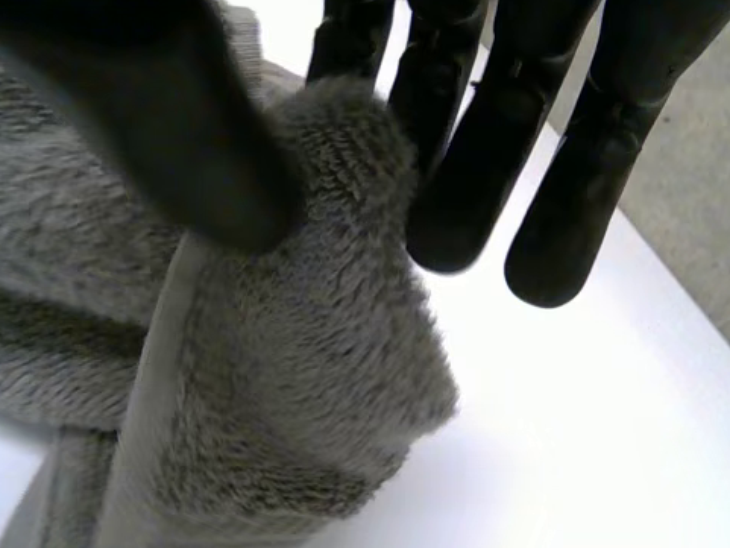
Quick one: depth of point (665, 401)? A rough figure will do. 44 cm.
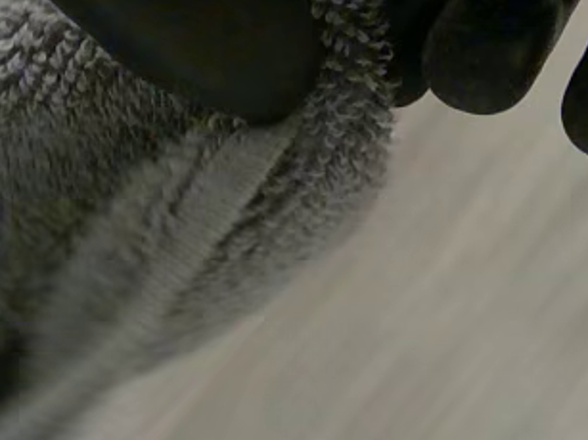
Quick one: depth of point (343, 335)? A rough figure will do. 56 cm.
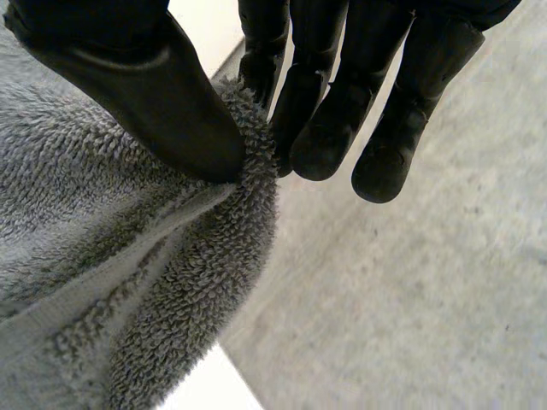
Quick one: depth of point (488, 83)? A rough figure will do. 65 cm.
